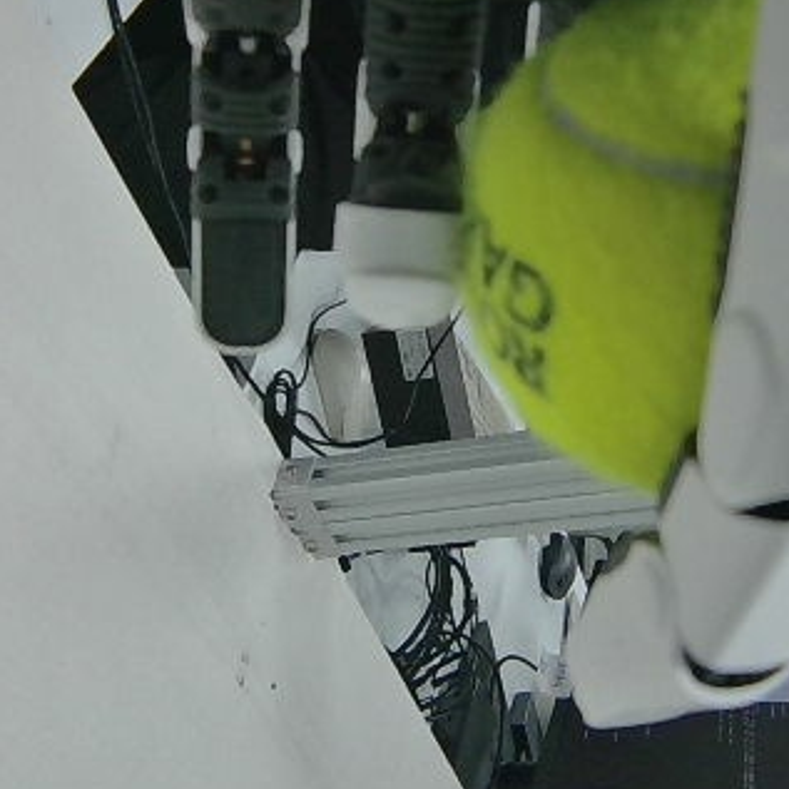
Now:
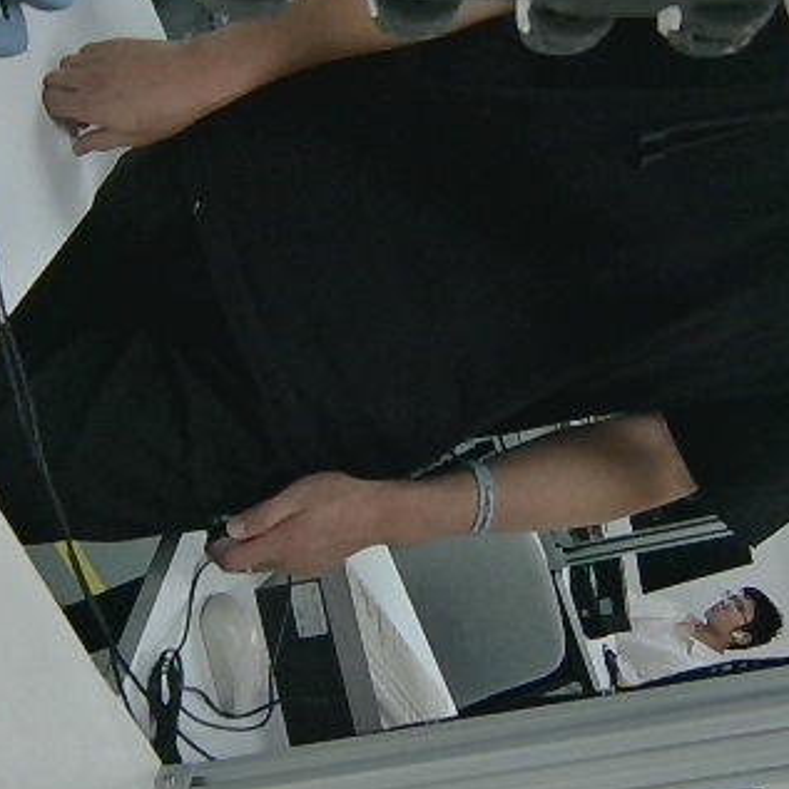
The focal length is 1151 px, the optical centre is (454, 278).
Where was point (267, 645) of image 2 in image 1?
[373, 383]
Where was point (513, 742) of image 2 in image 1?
hidden
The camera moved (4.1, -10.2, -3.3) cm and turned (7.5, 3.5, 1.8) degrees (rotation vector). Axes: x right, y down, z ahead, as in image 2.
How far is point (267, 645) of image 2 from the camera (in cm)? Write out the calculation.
In image 1: (373, 383)
Lens distortion: small
With the camera's turn undone = (373, 383) rotated by (-7.5, -3.5, -1.8) degrees = (305, 543)
Shift in y = 543 - 645 = -102 px
Pixels from centre = 543 - 278 = 265 px
Depth = (focal length * move down - pixels from centre * move ahead) / shift = (1151 * (-10.2) - 265 * (-3.3)) / (-102) = (-11740.2 - (-874.5)) / (-102) = -10865.7 / (-102) = 106.5 cm
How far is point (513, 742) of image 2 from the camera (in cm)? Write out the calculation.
In image 1: hidden, so can't triangulate
Depth: about 66.8 cm
